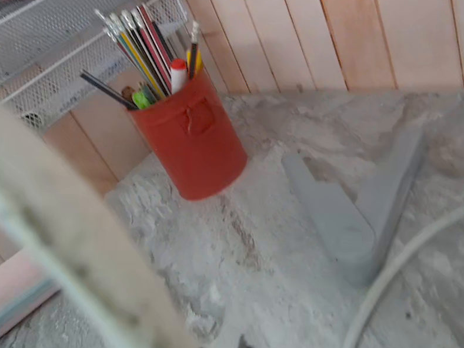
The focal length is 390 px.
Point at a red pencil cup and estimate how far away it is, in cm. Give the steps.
Position in the image: (184, 126)
Edges: (169, 96), (224, 188)
Apparent size = √((224 − 169)² + (188 − 96)²) = 107 px
Real size ≈ 11.1 cm
Distance = focal length × real size ÷ apparent size = 390 × 11.1 ÷ 107 = 40.5 cm
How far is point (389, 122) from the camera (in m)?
0.384
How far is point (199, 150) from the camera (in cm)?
40.9
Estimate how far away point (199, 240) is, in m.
0.384
